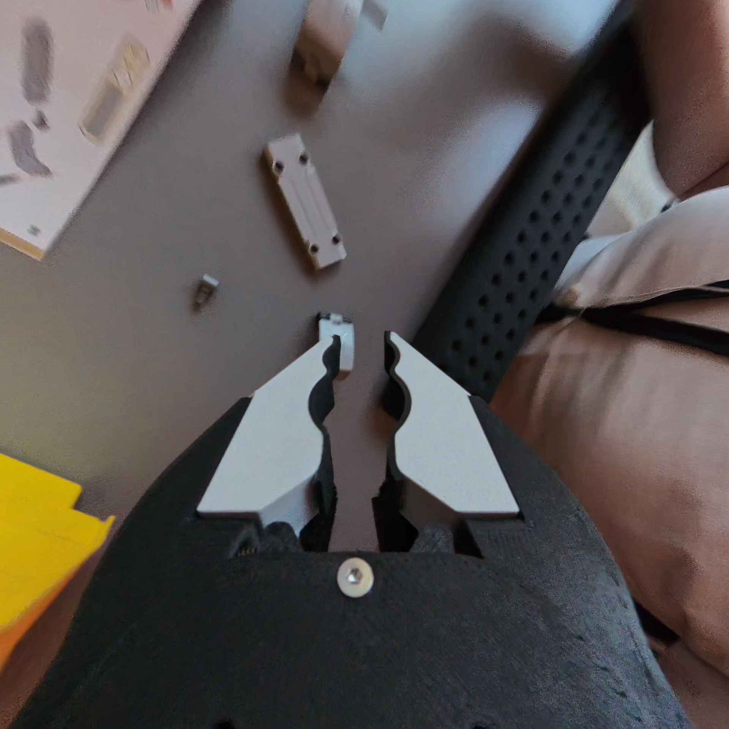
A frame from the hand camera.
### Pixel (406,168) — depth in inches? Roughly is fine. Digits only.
9

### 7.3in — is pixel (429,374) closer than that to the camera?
yes

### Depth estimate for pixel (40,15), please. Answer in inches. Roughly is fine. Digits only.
5

